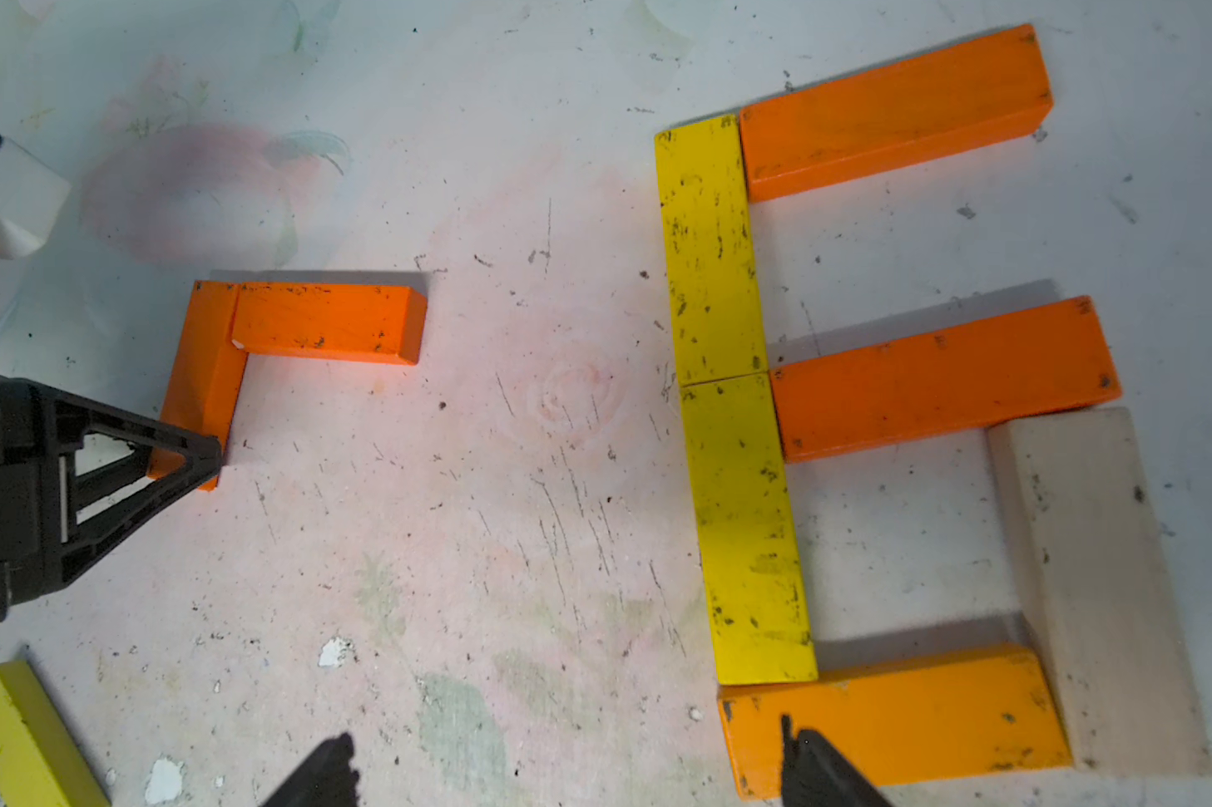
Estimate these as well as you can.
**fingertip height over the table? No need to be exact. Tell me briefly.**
The tool tip's height over the table is 11 centimeters.

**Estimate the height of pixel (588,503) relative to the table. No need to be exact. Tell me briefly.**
Relative to the table, the height of pixel (588,503) is 0 centimeters.

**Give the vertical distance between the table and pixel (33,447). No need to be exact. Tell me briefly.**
Relative to the table, the height of pixel (33,447) is 9 centimeters.

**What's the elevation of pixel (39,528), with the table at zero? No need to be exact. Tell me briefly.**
Pixel (39,528) is 8 centimeters above the table.

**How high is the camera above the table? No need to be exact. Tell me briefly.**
The camera is 21 centimeters above the table.

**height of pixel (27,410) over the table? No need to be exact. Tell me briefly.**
Relative to the table, the height of pixel (27,410) is 9 centimeters.

